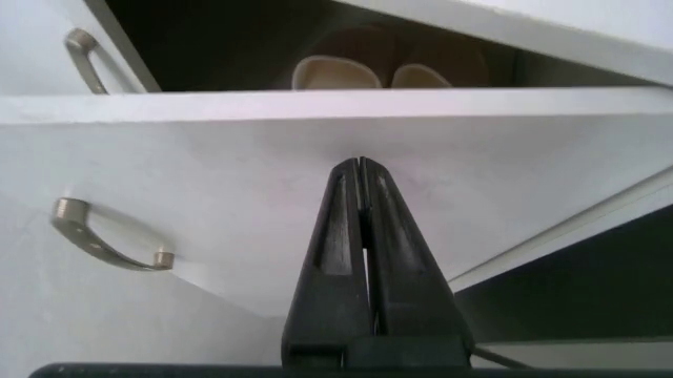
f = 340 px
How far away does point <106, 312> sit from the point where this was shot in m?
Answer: 0.970 metres
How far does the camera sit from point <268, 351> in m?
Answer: 0.928 metres
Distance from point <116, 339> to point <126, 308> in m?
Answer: 0.083 metres
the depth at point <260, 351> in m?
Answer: 0.927 metres
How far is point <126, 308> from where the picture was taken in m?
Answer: 0.972 metres
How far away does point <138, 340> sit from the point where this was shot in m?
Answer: 0.941 metres
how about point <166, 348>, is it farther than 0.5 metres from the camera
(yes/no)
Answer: yes
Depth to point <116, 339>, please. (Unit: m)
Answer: 0.942 metres
